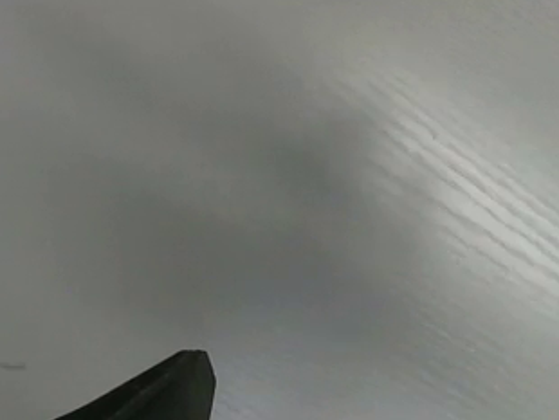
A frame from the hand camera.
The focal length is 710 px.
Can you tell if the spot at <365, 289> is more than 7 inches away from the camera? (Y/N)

Y

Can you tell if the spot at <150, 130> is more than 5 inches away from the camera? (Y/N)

Y

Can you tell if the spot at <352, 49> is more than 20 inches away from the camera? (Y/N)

N

